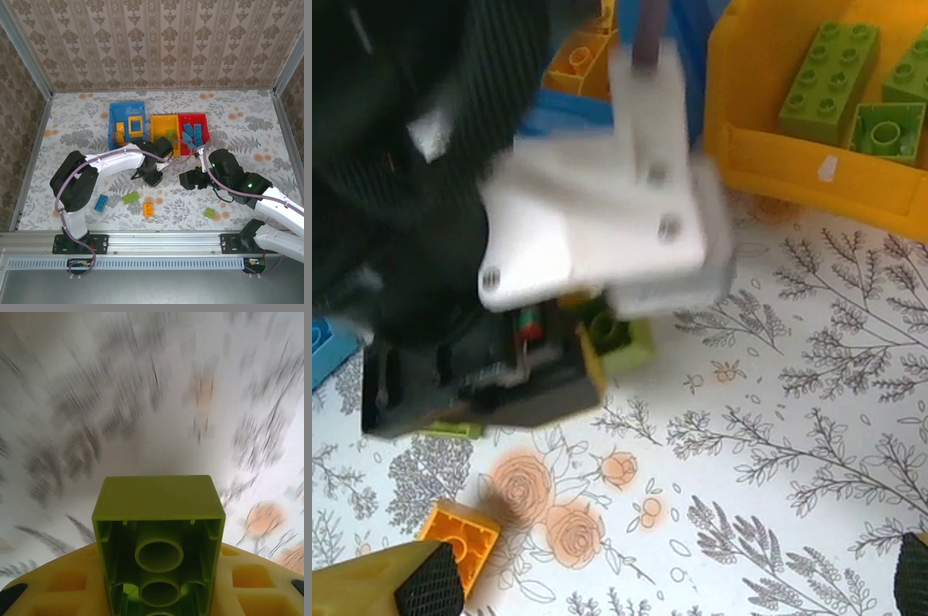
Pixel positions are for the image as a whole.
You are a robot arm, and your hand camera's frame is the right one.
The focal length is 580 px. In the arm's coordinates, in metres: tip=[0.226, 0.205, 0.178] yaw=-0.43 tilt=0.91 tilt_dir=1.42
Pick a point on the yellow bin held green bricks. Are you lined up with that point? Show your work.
Yellow bin held green bricks: pixel (830, 77)
Where the gripper would land, going straight down: (811, 583)
Offset right in the image: about 0.041 m
Offset up in the image: about 0.237 m
Image right, in the arm's axes = (cos(yaw), sin(yaw)) = (cos(-0.43), sin(-0.43)) = (0.909, -0.417)
Image up, in the arm's axes = (-sin(yaw), cos(yaw)) = (0.417, 0.909)
Move = offset right * image right + offset up * image up = 0.041 * (0.909, -0.417) + 0.237 * (0.417, 0.909) = (0.136, 0.198) m
New position = tip + move = (0.226, 0.205) + (0.136, 0.198) = (0.362, 0.403) m
Length of the move = sqrt(0.136^2 + 0.198^2) = 0.240 m
Lined up (within 0.02 m)? 0.240 >= 0.02, so no
